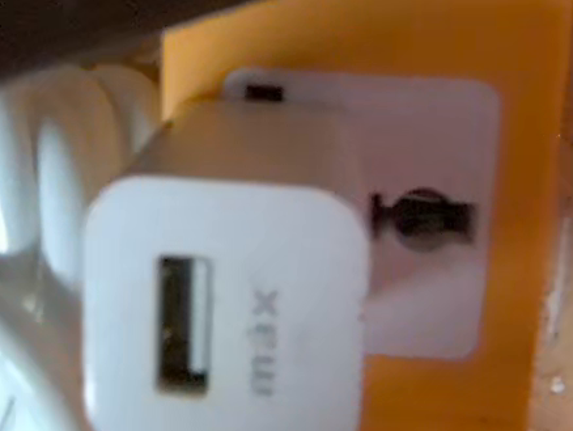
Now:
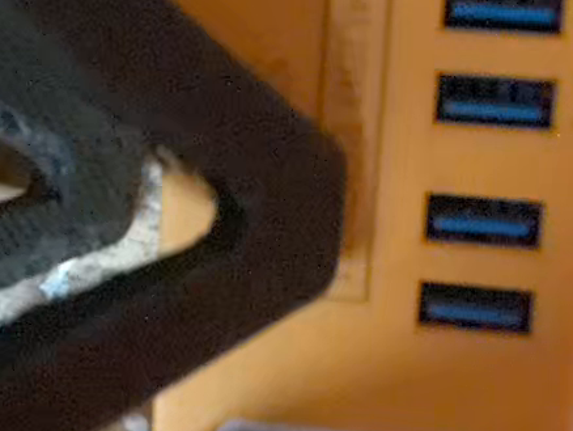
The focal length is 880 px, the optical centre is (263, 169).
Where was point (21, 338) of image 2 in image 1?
moved
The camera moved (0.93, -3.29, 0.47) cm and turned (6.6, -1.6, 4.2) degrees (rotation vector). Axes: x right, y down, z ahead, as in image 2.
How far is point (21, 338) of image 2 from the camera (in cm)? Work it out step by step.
Match in image 1: it moved, so can't triangulate
Estimated depth ~ 6.8 cm
